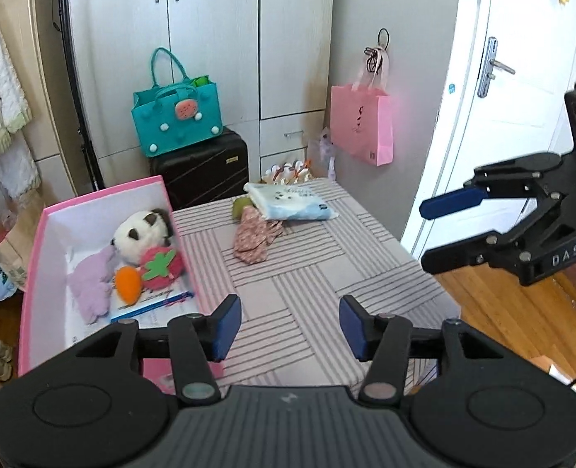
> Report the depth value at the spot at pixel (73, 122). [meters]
1.075 m
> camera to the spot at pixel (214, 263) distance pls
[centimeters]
45.5 cm
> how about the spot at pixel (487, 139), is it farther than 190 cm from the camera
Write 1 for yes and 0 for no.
0
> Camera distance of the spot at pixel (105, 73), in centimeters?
83.4 cm
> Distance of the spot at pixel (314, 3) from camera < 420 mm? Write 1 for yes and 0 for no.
0
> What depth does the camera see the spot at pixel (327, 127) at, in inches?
54.9 in
